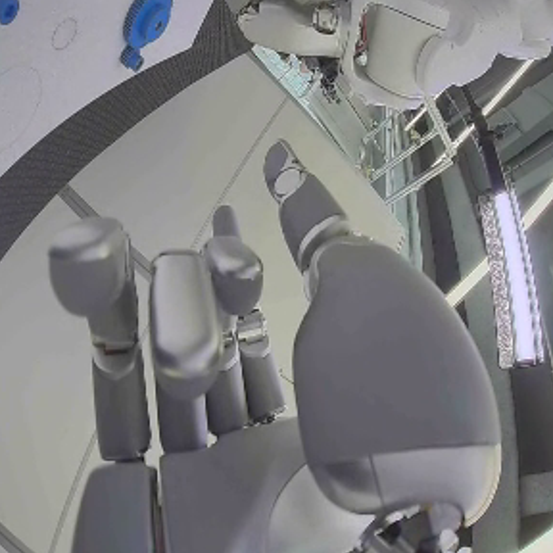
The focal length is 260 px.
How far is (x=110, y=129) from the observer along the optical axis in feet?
1.062

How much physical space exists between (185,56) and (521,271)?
810mm

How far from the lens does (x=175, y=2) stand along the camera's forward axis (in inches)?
9.21

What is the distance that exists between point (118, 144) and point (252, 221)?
76.1 cm

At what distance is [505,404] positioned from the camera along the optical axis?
4.801ft

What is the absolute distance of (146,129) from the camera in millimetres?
1085

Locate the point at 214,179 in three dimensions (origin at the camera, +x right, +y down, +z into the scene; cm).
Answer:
(-32.9, -40.3, 130.6)

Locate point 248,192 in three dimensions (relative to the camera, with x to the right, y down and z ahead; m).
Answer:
(-0.154, -0.364, 1.391)

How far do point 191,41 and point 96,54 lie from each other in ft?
0.692

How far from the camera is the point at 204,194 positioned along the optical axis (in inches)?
51.14

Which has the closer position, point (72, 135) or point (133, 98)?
point (72, 135)

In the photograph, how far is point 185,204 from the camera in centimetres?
126.1

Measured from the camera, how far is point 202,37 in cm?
37.3

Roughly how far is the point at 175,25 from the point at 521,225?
0.789m

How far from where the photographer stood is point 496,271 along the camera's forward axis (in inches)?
19.64

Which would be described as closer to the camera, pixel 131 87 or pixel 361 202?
pixel 131 87

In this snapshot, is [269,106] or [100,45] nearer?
[100,45]

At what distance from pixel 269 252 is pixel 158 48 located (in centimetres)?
121.4

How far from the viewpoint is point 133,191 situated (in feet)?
3.516

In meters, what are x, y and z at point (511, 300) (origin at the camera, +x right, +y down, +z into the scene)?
(0.556, 0.049, 0.461)

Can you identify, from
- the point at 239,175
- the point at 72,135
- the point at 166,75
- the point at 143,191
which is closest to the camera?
the point at 72,135

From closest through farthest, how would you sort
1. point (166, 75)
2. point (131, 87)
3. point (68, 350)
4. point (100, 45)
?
point (100, 45), point (131, 87), point (166, 75), point (68, 350)

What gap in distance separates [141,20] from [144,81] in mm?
144
